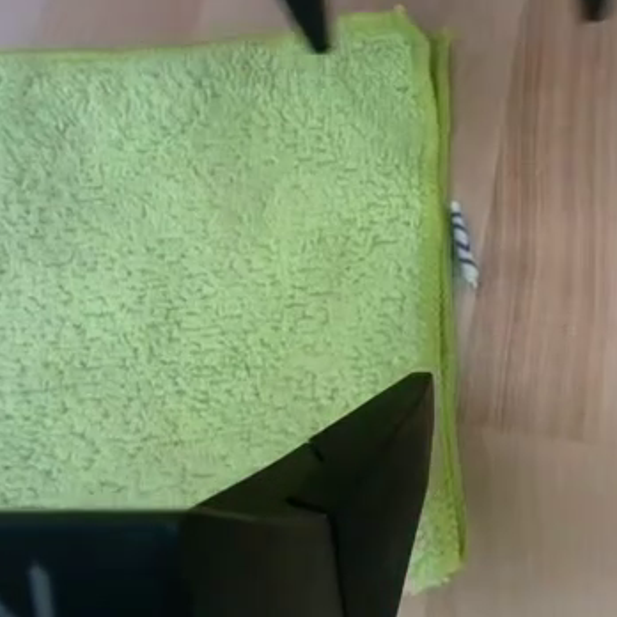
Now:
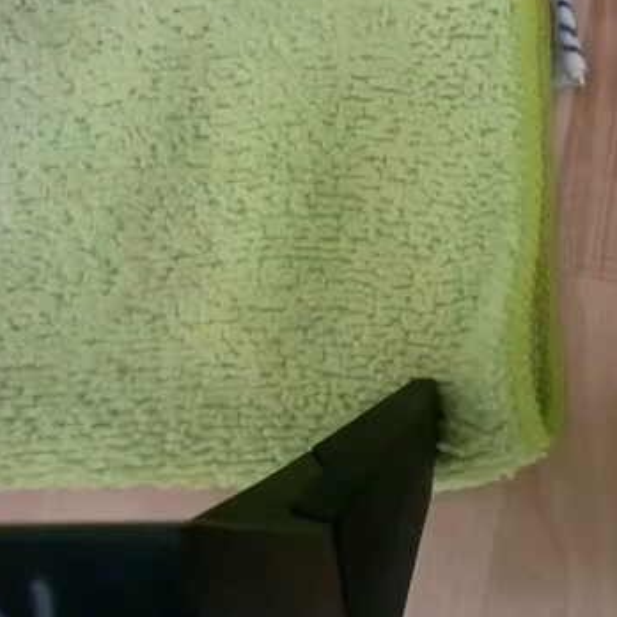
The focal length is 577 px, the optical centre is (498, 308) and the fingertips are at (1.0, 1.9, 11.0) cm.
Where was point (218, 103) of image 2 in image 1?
[188, 312]
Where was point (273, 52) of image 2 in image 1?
[233, 272]
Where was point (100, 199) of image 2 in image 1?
[91, 392]
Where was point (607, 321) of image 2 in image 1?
[505, 462]
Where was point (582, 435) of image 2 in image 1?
[484, 563]
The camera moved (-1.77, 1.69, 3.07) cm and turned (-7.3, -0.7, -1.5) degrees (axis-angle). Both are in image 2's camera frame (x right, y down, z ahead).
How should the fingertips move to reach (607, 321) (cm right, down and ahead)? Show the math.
Match in image 1: (505, 462)
Lens distortion: small
With the camera's turn undone = (505, 462) rotated by (7.3, 0.7, 1.5) degrees = (509, 386)
Disparity in x = 509 − 607 = -98 px
Pixels from centre = 509 − 498 = 11 px
Depth = (focal length × move right − pixels from centre × move ahead) / disparity = (577 × (-1.77) − 11 × 3.07) / (-98) = (-1021.29 − 33.77) / (-98) = -1055.06 / (-98) = 10.8 cm
Right of the camera = (x − centre x) × depth / focal length = (607 − 498) × 10.8 / 577 = 2.0 cm
Down from the camera = (y − centre y) × depth / focal length = (321 − 308) × 10.8 / 577 = 0.2 cm
From the fingertips = (right, down, depth) − fingertips = (2.0, 0.2, 10.8) − (1.0, 1.9, 11.0) = (1.0, -1.7, -0.2) cm
Between the fingers? maybe
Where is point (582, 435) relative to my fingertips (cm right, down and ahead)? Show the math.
Match in image 1: (484, 563)
Lens distortion: small
With the camera's turn undone = (484, 563) rotated by (7.3, 0.7, 1.5) degrees = (486, 479)
Disparity in x = 486 − 582 = -96 px
Pixels from centre = 486 − 498 = -12 px
Depth = (focal length × move right − pixels from centre × move ahead) / disparity = (577 × (-1.77) − (-12) × 3.07) / (-96) = (-1021.29 − (-36.84)) / (-96) = -984.45 / (-96) = 10.3 cm
Right of the camera = (x − centre x) × depth / focal length = (582 − 498) × 10.3 / 577 = 1.5 cm
Down from the camera = (y − centre y) × depth / focal length = (435 − 308) × 10.3 / 577 = 2.3 cm
From the fingertips = (right, down, depth) − fingertips = (1.5, 2.3, 10.3) − (1.0, 1.9, 11.0) = (0.5, 0.4, -0.7) cm
Between the fingers? yes
